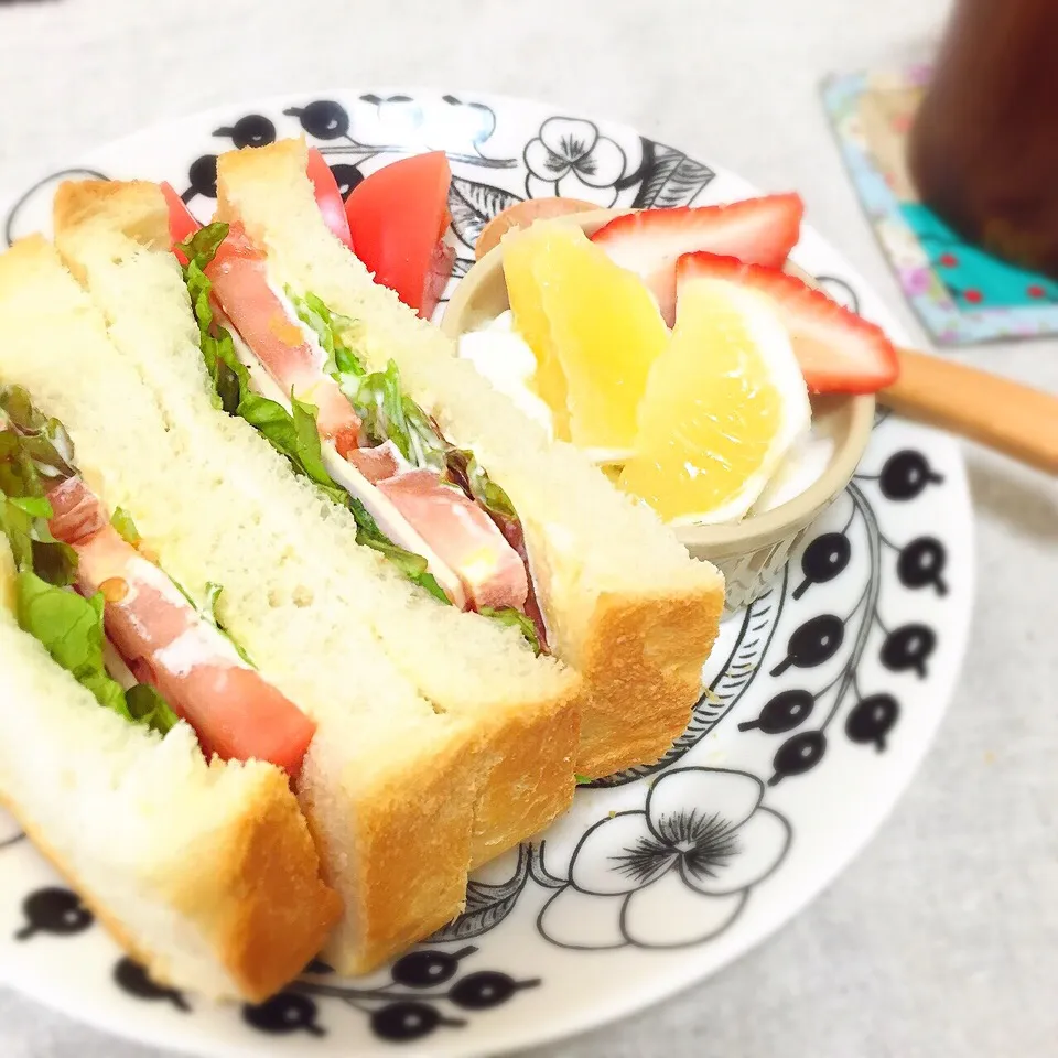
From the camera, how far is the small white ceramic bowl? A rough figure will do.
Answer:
22 centimetres
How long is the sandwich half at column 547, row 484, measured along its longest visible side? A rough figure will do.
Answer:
11 centimetres
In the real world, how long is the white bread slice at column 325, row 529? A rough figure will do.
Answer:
12 centimetres
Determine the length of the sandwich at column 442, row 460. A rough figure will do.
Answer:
12 centimetres
